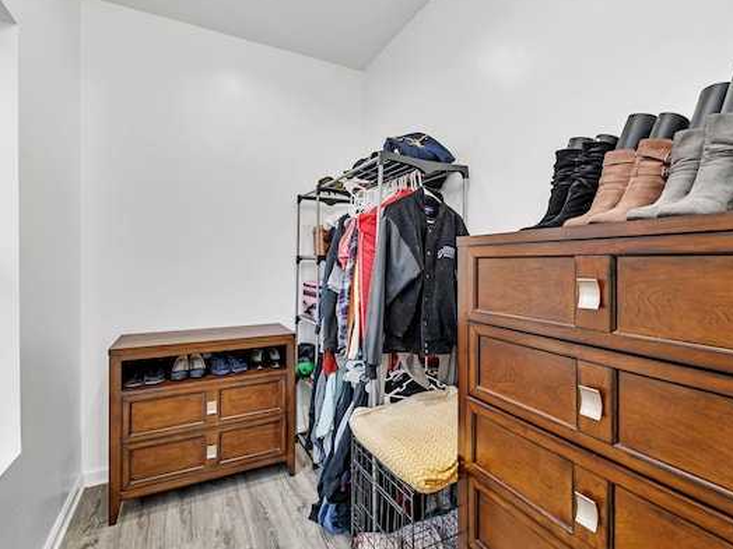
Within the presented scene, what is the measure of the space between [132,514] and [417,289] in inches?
71.0

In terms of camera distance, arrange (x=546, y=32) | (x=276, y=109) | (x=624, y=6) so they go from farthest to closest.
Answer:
(x=276, y=109) > (x=546, y=32) > (x=624, y=6)

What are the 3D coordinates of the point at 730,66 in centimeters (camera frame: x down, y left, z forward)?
(-53, -92, 92)

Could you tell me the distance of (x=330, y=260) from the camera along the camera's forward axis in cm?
204

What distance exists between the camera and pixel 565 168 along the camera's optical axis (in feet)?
3.37

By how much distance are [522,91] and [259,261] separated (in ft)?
6.04

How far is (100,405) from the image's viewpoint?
2252 millimetres

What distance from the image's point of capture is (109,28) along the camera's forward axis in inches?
86.8

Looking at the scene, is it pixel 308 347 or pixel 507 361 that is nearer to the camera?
pixel 507 361

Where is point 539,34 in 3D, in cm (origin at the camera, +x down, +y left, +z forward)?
(-93, -67, 143)

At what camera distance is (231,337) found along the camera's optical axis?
2194mm

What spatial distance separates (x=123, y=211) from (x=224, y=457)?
1.50m

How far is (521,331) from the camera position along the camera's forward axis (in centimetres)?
88

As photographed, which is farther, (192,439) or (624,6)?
(192,439)

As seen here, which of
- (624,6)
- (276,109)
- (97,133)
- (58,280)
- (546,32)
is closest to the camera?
(624,6)

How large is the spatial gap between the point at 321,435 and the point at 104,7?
269cm

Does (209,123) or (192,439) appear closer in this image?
(192,439)

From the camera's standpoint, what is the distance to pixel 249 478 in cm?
226

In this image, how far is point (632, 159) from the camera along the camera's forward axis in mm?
840

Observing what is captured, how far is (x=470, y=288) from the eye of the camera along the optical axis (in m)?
1.04

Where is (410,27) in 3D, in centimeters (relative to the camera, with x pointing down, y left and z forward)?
(-149, -27, 226)

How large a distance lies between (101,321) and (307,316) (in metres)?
1.16

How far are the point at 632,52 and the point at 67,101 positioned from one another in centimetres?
245
